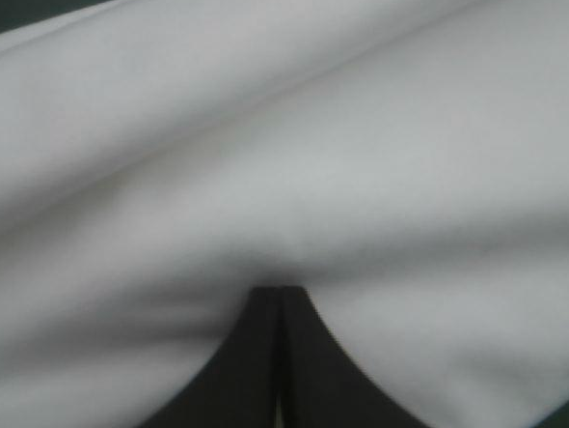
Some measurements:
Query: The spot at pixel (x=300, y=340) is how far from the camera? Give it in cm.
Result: Roughly 9.1 cm from the viewpoint.
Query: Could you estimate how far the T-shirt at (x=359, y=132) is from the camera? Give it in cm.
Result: That's 12.7 cm.
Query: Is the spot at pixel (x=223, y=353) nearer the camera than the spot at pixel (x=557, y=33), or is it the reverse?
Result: The spot at pixel (x=223, y=353).
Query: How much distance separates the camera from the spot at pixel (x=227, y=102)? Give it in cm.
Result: Roughly 11.8 cm.
